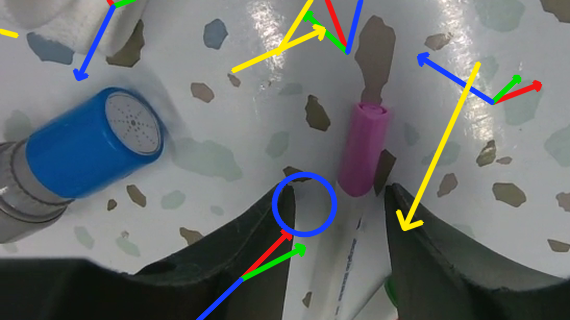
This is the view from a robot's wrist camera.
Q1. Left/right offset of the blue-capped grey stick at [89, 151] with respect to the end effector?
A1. 74 mm to the left

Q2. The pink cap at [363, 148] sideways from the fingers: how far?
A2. 8 mm to the right

